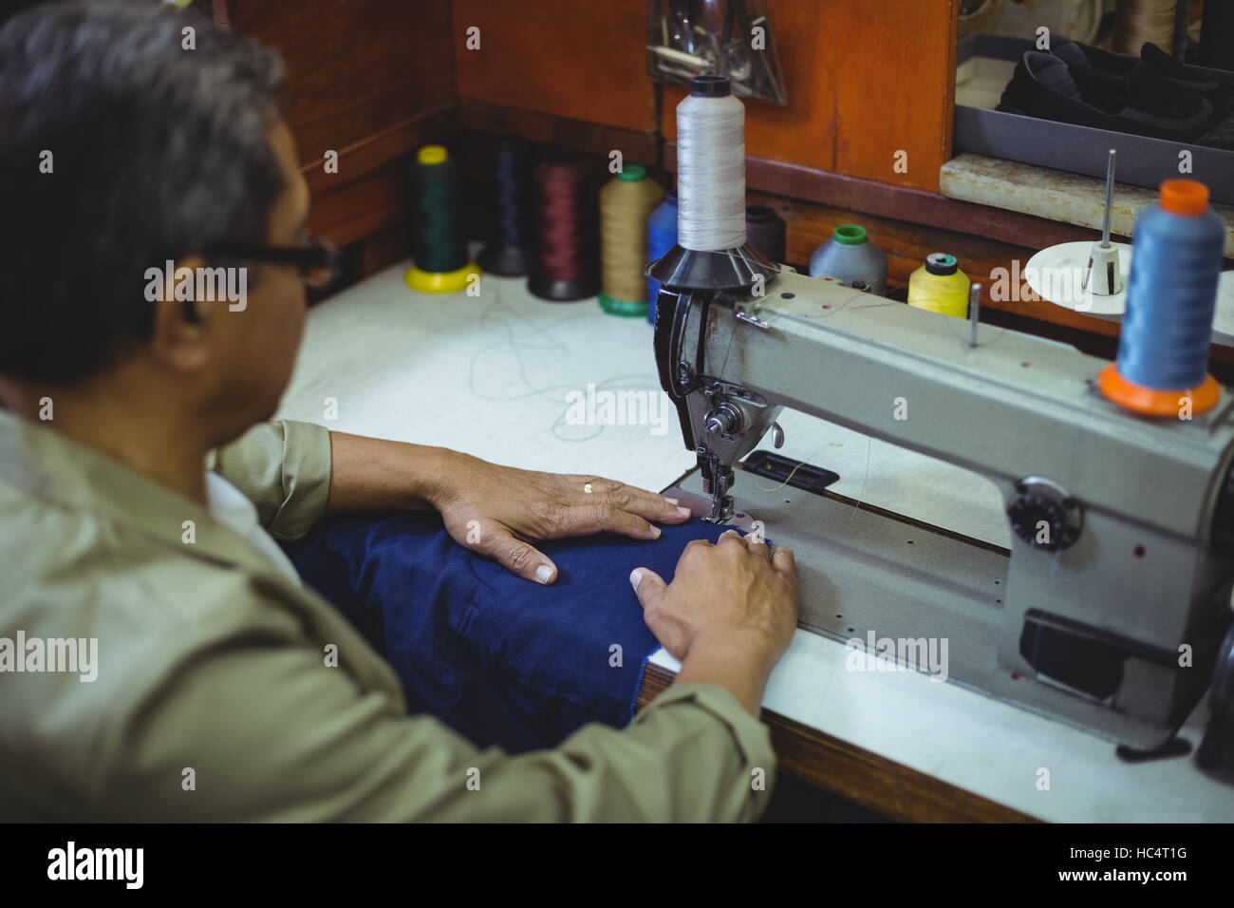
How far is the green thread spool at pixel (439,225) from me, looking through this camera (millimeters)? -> Close to 2313 millimeters.
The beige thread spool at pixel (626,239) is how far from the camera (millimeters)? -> I'd estimate 2217 millimeters.
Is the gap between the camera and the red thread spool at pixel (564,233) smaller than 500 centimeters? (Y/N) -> Y
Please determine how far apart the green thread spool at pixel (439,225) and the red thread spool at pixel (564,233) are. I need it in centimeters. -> approx 16.3 centimeters
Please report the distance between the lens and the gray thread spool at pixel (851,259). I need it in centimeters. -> 194.8 centimeters.
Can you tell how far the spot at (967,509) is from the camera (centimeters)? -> I'd say 183.2 centimeters.
